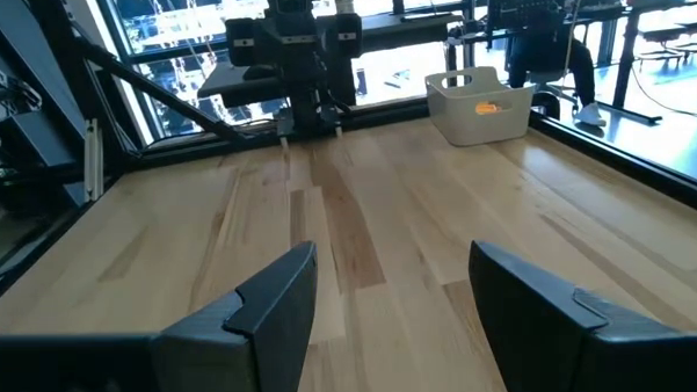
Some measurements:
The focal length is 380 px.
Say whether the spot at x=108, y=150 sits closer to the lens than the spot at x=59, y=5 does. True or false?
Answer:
False.
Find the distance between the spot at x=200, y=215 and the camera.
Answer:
51.4 cm.
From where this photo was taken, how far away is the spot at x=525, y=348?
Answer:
7.5 cm.
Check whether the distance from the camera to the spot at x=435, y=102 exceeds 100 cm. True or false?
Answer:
False.
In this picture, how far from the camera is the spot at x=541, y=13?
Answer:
228.3 cm.
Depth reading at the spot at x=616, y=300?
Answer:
28.1 cm.
